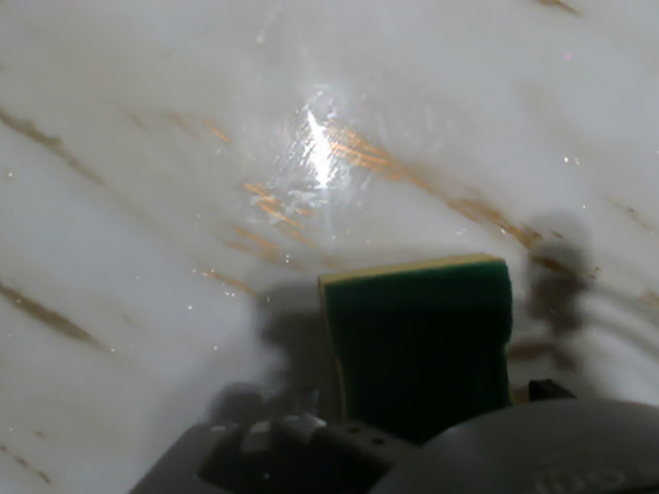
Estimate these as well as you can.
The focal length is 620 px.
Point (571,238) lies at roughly 10.5 inches from the camera.
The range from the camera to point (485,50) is 10.2 inches.
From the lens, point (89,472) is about 10.3 inches away.
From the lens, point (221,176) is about 10.1 inches away.
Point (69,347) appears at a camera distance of 10.1 inches.
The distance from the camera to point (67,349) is 10.1 inches.
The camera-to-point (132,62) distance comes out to 9.9 inches.
